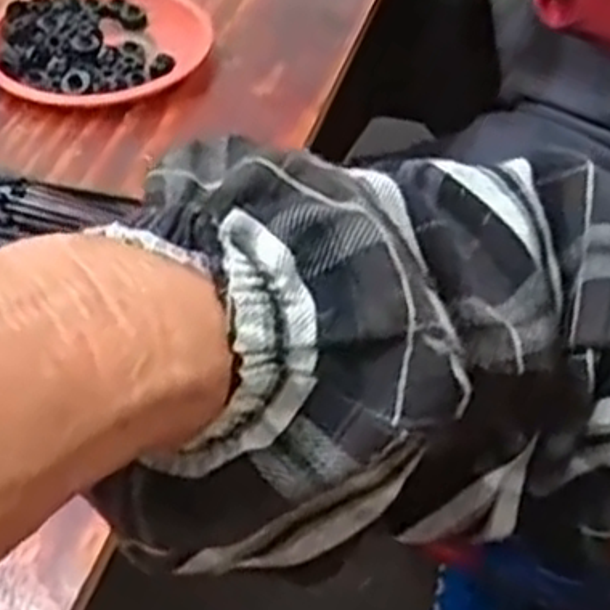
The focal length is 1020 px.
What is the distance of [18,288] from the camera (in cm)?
18.9

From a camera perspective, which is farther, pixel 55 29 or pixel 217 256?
pixel 55 29

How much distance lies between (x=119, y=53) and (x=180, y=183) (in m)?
0.459

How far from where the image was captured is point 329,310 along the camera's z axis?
8.50 inches

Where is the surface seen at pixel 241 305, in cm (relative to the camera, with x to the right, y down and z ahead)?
(-1.3, 0.0, 21.1)

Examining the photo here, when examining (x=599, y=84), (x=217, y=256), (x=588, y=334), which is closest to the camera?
(x=217, y=256)

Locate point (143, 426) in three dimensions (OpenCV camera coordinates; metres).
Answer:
(-0.030, 0.023, 0.192)

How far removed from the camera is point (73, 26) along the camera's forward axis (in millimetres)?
679

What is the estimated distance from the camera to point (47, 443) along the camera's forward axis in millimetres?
174

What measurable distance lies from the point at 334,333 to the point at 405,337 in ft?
0.048

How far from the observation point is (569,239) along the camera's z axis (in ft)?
0.971

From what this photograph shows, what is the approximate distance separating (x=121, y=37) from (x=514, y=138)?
1.224 feet

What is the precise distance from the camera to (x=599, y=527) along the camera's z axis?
0.300 metres

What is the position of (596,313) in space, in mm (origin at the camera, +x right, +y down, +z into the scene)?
(74, 2, 272)

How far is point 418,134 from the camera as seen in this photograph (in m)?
1.183

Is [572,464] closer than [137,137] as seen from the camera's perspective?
Yes

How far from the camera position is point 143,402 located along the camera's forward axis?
0.190m

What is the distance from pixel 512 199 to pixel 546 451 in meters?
0.068

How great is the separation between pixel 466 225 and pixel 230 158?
0.073 metres

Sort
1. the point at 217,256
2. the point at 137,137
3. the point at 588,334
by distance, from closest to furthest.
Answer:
the point at 217,256 < the point at 588,334 < the point at 137,137

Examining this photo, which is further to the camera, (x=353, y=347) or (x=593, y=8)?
(x=593, y=8)

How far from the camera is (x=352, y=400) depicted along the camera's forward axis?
21.5 centimetres

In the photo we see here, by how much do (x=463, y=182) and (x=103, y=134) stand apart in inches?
15.05
